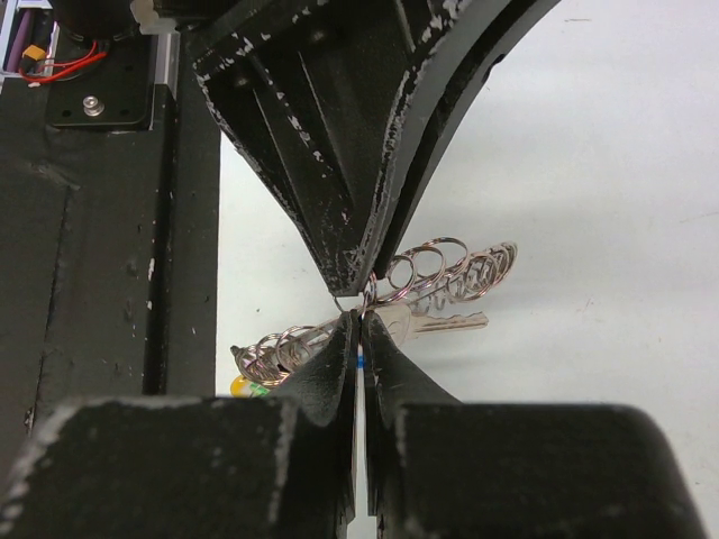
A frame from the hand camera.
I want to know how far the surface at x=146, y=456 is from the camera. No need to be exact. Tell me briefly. It's roughly 3 centimetres from the lens.
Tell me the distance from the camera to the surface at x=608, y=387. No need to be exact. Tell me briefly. I'd estimate 29 centimetres.
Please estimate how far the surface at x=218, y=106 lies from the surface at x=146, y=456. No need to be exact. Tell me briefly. About 11 centimetres apart.
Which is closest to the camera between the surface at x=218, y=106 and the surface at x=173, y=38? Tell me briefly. The surface at x=218, y=106 is in front.
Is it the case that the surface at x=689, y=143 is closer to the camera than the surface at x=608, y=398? No.
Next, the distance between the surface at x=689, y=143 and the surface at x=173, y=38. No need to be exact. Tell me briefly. Just about 44 centimetres.
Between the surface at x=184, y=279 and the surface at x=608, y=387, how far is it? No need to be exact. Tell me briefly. Roughly 30 centimetres in a straight line.
